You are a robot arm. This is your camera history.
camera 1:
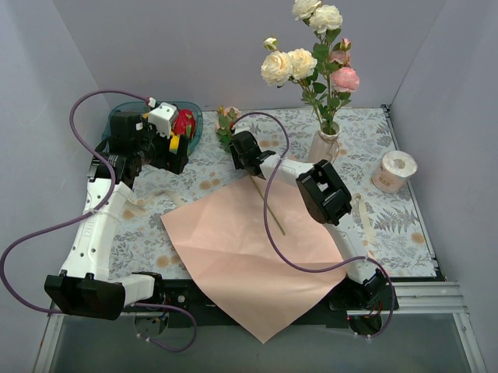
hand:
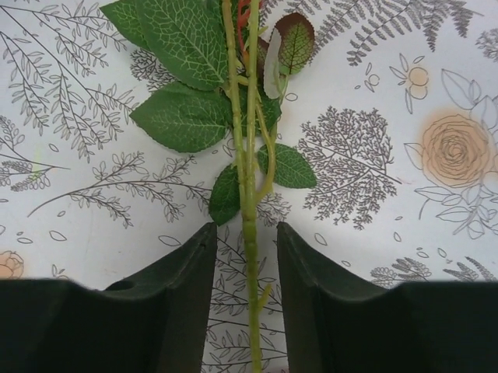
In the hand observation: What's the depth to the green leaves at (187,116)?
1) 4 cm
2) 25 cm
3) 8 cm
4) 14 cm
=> 4)
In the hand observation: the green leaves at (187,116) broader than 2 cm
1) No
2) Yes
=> 2)
